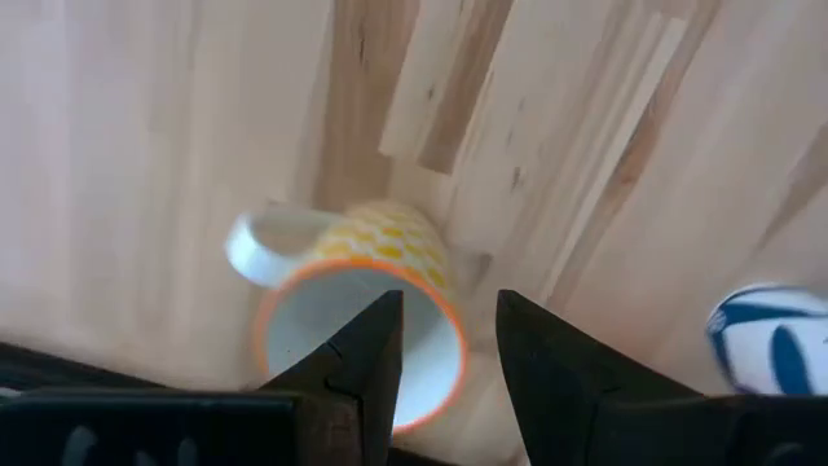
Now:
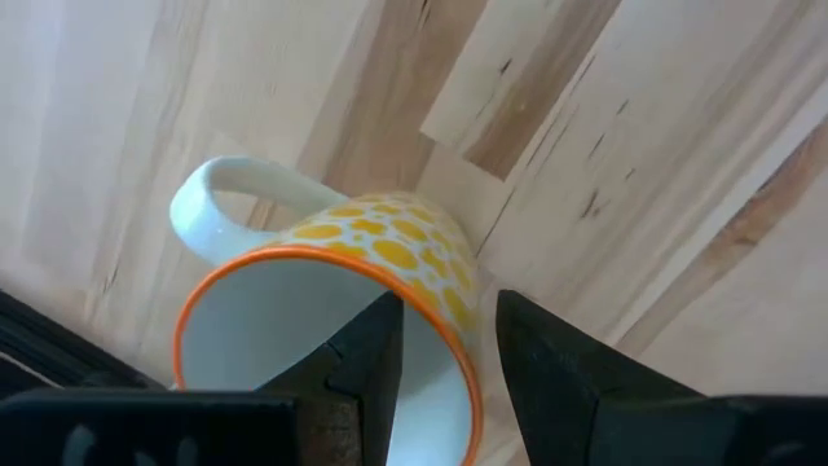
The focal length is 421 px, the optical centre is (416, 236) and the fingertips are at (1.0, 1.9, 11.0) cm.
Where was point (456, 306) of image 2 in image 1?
[436, 277]
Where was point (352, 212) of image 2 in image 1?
[350, 229]
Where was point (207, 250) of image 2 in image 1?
[263, 279]
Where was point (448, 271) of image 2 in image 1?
[425, 254]
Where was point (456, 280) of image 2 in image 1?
[432, 259]
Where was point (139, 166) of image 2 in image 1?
[160, 224]
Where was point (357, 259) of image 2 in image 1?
[368, 261]
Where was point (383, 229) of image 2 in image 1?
[375, 236]
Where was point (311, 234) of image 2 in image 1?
[332, 251]
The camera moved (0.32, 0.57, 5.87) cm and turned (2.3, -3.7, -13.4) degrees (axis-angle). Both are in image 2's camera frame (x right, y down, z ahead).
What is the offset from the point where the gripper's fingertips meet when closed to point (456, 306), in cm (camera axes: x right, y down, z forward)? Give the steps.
Same point in image 1: (436, 277)
Lens distortion: small
Without the rotation = (436, 277) rotated by (-2.3, 3.7, 13.4) degrees = (451, 301)
Disparity in x = 451 - 456 = -5 px, too small to triangulate
Estimated depth ≈ 10.5 cm
Right of the camera = (x - centre x) · depth / focal length = (456 - 416) · 10.5 / 421 = 1.0 cm
Down from the camera = (y - centre y) · depth / focal length = (306 - 236) · 10.5 / 421 = 1.7 cm
From the fingertips = (right, down, depth) - fingertips = (1.0, 1.7, 10.5) - (1.0, 1.9, 11.0) = (0.0, -0.2, -0.5) cm
Would closing now pinch that exact spot? yes
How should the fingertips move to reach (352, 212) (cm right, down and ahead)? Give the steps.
Same point in image 1: (350, 229)
Lens distortion: small
Without the rotation = (350, 229) rotated by (-2.3, 3.7, 13.4) degrees = (379, 234)
Disparity in x = 379 - 352 = 27 px
Pixels from centre = 379 - 416 = -37 px
Depth = (focal length · move right - pixels from centre · move ahead) / disparity = (421 · 0.32 - (-37) · 5.87) / 27 = (134.72 - (-217.19)) / 27 = 351.91 / 27 = 13.0 cm
Right of the camera = (x - centre x) · depth / focal length = (352 - 416) · 13.0 / 421 = -2.0 cm
Down from the camera = (y - centre y) · depth / focal length = (212 - 236) · 13.0 / 421 = -0.7 cm
From the fingertips = (right, down, depth) - fingertips = (-2.0, -0.7, 13.0) - (1.0, 1.9, 11.0) = (-3.0, -2.6, 2.0) cm
Would closing now pinch that exact spot? no
